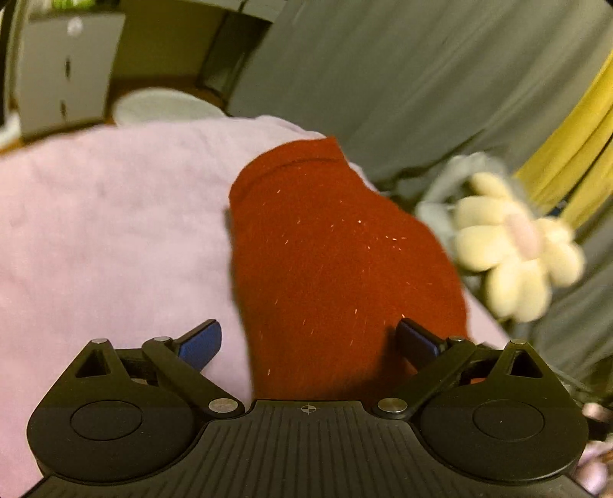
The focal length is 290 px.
Question: I need the actual distance from pixel (x=113, y=221) to pixel (x=180, y=231), not the on-screen one.
Answer: Around 59 millimeters, point to point.

Question: how far away is the grey curtain near (x=402, y=77) from the camera in this shot
Answer: I'd say 909 millimeters.

Question: At which pixel can you see the cream flower-shaped plush, and how far away, in mm?
Answer: (x=513, y=245), 676 millimeters

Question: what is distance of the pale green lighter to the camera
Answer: There isn't a pale green lighter in this view.

